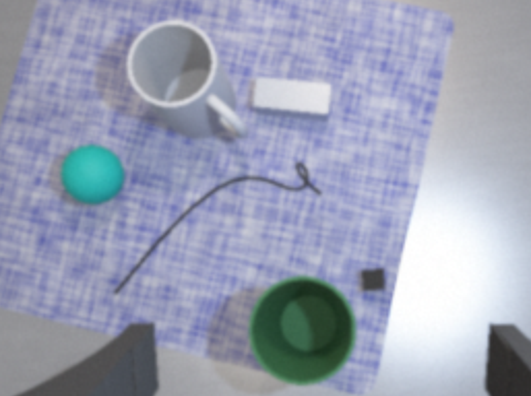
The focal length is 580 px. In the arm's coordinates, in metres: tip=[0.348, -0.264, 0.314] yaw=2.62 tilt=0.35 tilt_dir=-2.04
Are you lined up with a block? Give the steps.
Block: at (372, 279)
Where the gripper would land: (329, 310)
Gap right in the image ≈ 0.041 m
Gap up in the image ≈ 0.029 m
Image right, in the arm's axes = (cos(yaw), sin(yaw)) = (cos(2.62), sin(2.62)) = (-0.867, 0.498)
Image up, in the arm's axes = (-sin(yaw), cos(yaw)) = (-0.498, -0.867)
Move = gap right · image right + gap up · image up = 0.041 · (-0.867, 0.498) + 0.029 · (-0.498, -0.867) = (-0.050, -0.005) m
New position = tip + move = (0.348, -0.264) + (-0.050, -0.005) = (0.298, -0.269) m
Length of the move = √((-0.050)² + (-0.005)²) = 0.050 m
Lined up (within 0.02 m)? 0.050 ≥ 0.02, so no
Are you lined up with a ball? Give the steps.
Ball: at (91, 174)
Where the gripper would land: (329, 310)
Gap right in the image ≈ -0.212 m
Gap up in the image ≈ 0.124 m
Image right, in the arm's axes = (cos(yaw), sin(yaw)) = (cos(2.62), sin(2.62)) = (-0.867, 0.498)
Image up, in the arm's axes = (-sin(yaw), cos(yaw)) = (-0.498, -0.867)
Move = gap right · image right + gap up · image up = -0.212 · (-0.867, 0.498) + 0.124 · (-0.498, -0.867) = (0.122, -0.213) m
New position = tip + move = (0.348, -0.264) + (0.122, -0.213) = (0.470, -0.477) m
Length of the move = √(0.122² + (-0.213)²) = 0.245 m
Lined up (within 0.02 m)? 0.245 ≥ 0.02, so no
